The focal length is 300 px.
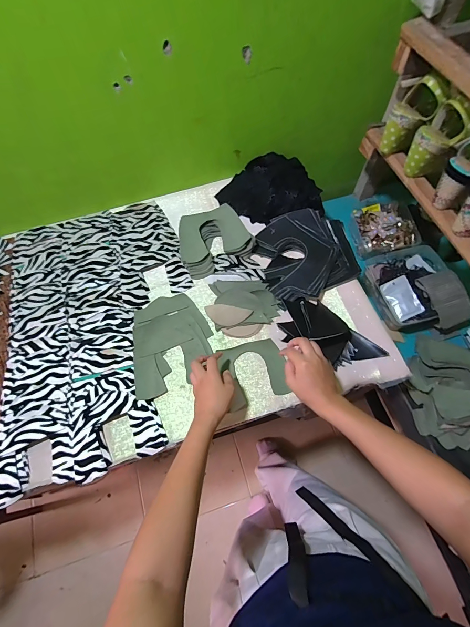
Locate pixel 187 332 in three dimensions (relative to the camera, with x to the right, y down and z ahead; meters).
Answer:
(-0.098, 0.041, 0.623)

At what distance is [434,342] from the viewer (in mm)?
696

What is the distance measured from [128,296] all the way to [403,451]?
1.911ft

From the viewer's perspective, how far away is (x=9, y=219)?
74.3 cm

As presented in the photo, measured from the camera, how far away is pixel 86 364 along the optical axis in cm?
59.9

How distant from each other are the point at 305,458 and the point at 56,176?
1.23 metres

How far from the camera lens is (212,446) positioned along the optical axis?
1232 millimetres

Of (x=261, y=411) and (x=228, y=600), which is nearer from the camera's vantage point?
(x=228, y=600)

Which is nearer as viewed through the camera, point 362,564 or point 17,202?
point 362,564

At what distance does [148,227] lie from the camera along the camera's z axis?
0.75 meters

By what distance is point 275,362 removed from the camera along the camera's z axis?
23.31 inches

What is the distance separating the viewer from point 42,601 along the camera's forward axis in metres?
1.06

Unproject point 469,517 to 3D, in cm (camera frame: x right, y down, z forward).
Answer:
(23.4, 20.3, 29.0)

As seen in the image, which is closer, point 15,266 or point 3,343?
point 3,343

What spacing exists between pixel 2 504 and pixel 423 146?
39.30 inches

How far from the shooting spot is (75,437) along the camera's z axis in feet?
1.78

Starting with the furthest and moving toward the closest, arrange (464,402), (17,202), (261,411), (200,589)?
1. (200,589)
2. (17,202)
3. (464,402)
4. (261,411)

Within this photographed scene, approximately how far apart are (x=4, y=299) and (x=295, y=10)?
831mm

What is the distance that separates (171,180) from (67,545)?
138.7 centimetres

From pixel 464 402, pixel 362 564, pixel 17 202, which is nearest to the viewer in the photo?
pixel 362 564

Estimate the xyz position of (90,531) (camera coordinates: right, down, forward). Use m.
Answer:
(-0.589, 0.886, 1.214)

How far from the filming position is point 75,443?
1.772 feet

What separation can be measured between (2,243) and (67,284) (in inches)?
9.32
